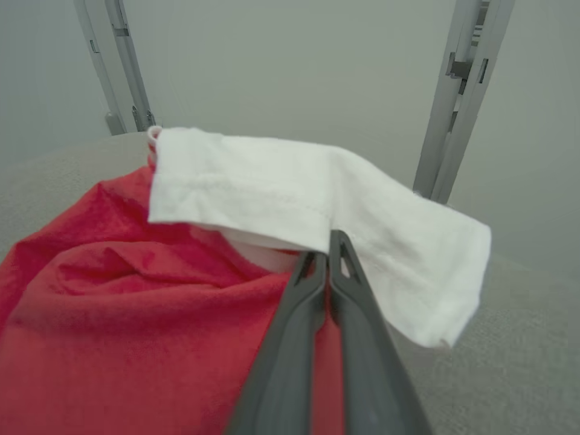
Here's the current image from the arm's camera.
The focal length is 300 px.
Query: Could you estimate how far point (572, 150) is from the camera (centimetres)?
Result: Around 37.7 cm.
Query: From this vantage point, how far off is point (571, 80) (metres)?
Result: 0.346 m.
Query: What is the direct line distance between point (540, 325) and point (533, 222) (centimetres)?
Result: Roughly 32.4 cm in a straight line.
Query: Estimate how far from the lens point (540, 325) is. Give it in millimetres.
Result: 211 mm.
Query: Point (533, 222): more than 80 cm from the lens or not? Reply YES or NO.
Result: NO
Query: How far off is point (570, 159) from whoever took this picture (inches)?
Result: About 15.1 in.
